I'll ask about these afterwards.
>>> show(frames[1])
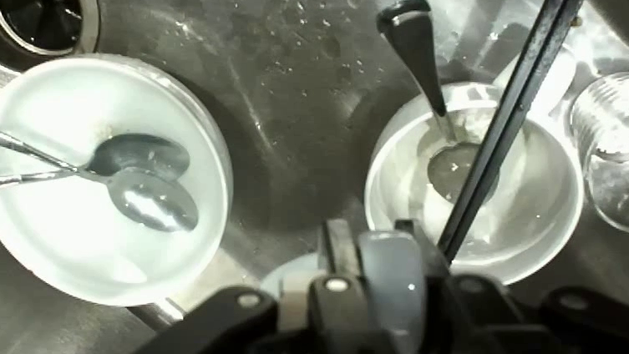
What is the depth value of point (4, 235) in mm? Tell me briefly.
380 millimetres, roughly.

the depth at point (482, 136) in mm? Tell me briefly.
The depth is 337 millimetres.

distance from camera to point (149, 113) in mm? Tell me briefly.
Close to 371 millimetres.

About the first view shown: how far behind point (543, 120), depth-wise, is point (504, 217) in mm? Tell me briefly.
Depth difference is 78 millimetres.

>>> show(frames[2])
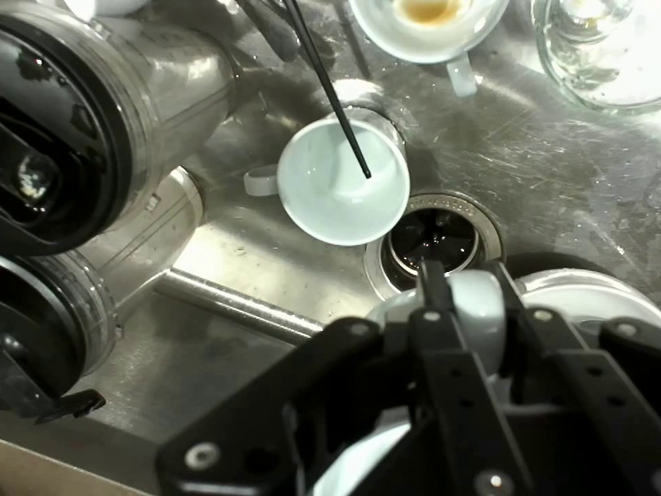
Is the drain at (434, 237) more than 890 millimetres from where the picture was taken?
no

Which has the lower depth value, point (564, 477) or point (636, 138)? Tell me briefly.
Point (564, 477), I think.

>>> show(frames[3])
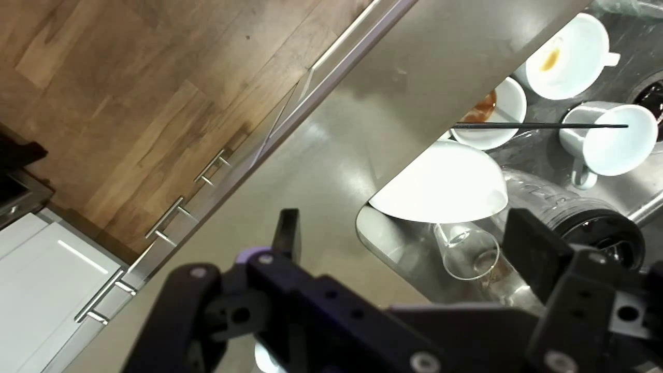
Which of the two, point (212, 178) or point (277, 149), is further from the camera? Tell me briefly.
I'd go with point (212, 178).

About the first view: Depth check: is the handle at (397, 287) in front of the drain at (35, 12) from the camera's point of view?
yes

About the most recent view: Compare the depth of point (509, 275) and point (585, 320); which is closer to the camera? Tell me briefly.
Going with point (585, 320).

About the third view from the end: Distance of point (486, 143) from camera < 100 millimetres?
no

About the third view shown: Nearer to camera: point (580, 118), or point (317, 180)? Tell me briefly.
I'd say point (317, 180).

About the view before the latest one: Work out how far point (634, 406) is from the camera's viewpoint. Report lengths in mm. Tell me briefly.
It's 82 millimetres away.

